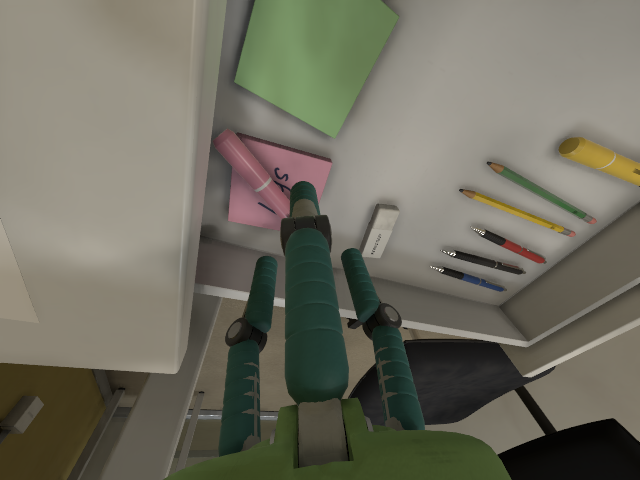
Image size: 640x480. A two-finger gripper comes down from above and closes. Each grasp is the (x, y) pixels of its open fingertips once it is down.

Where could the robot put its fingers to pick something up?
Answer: [[477, 268], [495, 251]]

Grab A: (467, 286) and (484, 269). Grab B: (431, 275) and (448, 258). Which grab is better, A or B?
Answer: A

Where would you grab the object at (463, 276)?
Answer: [[461, 284], [479, 268]]

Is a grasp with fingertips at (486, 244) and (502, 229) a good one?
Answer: Yes

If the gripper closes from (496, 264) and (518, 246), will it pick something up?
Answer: No

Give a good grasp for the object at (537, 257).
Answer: [[498, 254], [521, 234]]

